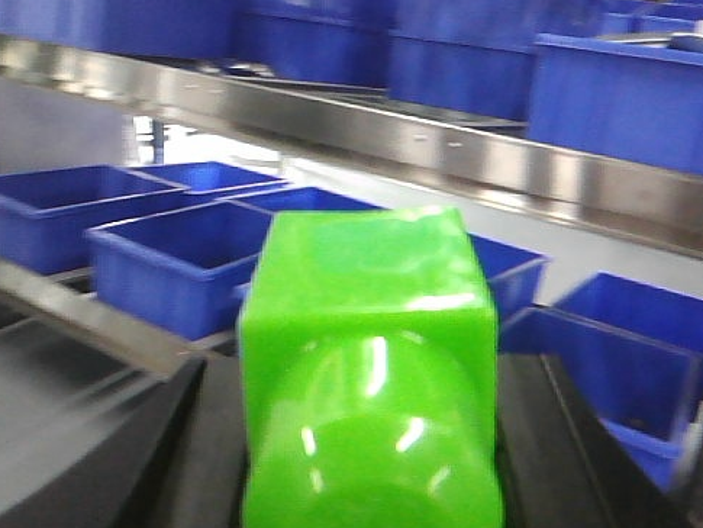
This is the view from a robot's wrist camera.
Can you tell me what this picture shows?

A shiny bright green object sits between dark gripper fingers in front of metal shelving lined with blue bins.

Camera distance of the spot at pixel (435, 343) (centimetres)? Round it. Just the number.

9

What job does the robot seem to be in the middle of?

Holding or moving an object

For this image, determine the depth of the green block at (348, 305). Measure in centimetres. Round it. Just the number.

9

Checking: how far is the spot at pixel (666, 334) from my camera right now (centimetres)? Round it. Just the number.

185

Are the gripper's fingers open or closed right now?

Closed around an object

